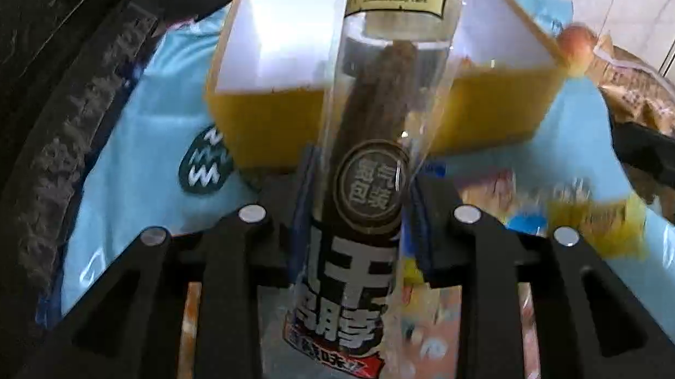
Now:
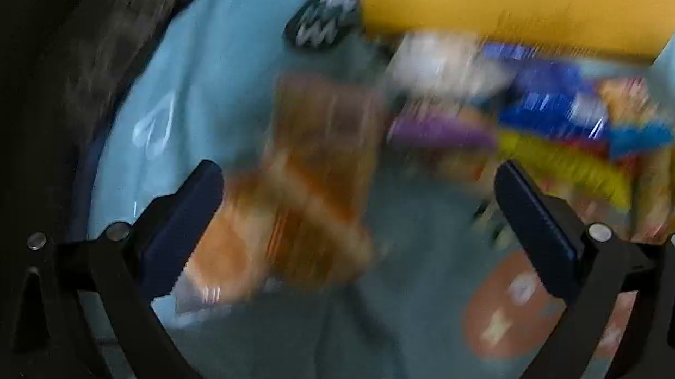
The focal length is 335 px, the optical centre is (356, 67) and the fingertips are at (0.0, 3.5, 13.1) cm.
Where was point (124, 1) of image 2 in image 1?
[45, 169]
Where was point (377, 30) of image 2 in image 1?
[251, 171]
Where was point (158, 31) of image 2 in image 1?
[77, 189]
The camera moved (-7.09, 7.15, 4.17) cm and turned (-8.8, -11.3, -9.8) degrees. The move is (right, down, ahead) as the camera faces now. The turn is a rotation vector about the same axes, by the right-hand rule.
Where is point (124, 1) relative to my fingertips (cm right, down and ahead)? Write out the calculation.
Same point in image 1: (45, 169)
Lens distortion: too large to triangulate
Estimated depth ≈ 23.8 cm
Right of the camera ≈ -20.3 cm
Down from the camera ≈ -5.8 cm
Offset = (right, down, depth) - fingertips = (-20.3, -5.8, 23.8) - (0.0, 3.5, 13.1) = (-20.3, -9.3, 10.7) cm
Is that point where the fingertips would close? no
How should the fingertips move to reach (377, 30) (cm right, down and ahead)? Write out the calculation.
Same point in image 1: (251, 171)
Lens distortion: too large to triangulate
Estimated depth ≈ 29.3 cm
Right of the camera = (x - centre x) * depth / focal length = (377 - 356) * 29.3 / 335 = 1.8 cm
Down from the camera = (y - centre y) * depth / focal length = (30 - 67) * 29.3 / 335 = -3.2 cm
Offset = (right, down, depth) - fingertips = (1.8, -3.2, 29.3) - (0.0, 3.5, 13.1) = (1.8, -6.7, 16.2) cm
Is that point where the fingertips would close? no
